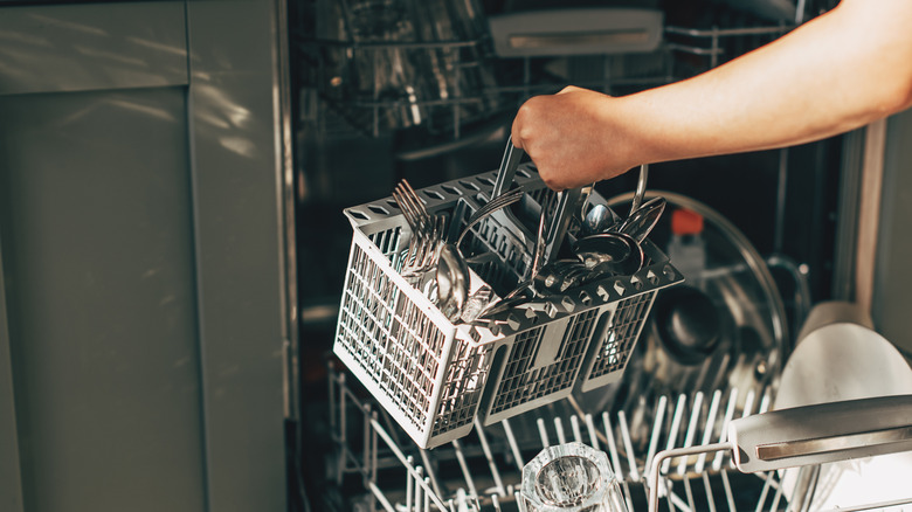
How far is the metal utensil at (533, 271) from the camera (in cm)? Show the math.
Edges: (543, 210), (478, 318)
Physical size across the view ≈ 10.1 cm
Size in pixels = √((543 − 478)² + (318 − 210)²) = 126 px
Focal length ≈ 950 px
Depth = focal length × physical size / size in pixels = 950 × 10.1 / 126 = 76.2 cm
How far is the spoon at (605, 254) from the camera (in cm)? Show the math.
Edges: (574, 254), (643, 251)
Physical size across the view ≈ 5.8 cm
Size in pixels = √((643 − 574)² + (254 − 251)²) = 69 px
Depth = focal length × physical size / size in pixels = 950 × 5.8 / 69 = 79.9 cm
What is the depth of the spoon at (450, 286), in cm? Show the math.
Edges: (452, 244), (452, 320)
Physical size across the view ≈ 6.1 cm
Size in pixels = 320 − 244 = 76 px
Depth = focal length × physical size / size in pixels = 950 × 6.1 / 76 = 76.2 cm
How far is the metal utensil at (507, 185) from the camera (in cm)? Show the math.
Edges: (510, 138), (514, 234)
Physical size across the view ≈ 8.4 cm
Size in pixels = √((514 − 510)² + (234 − 138)²) = 96 px
Depth = focal length × physical size / size in pixels = 950 × 8.4 / 96 = 83.1 cm
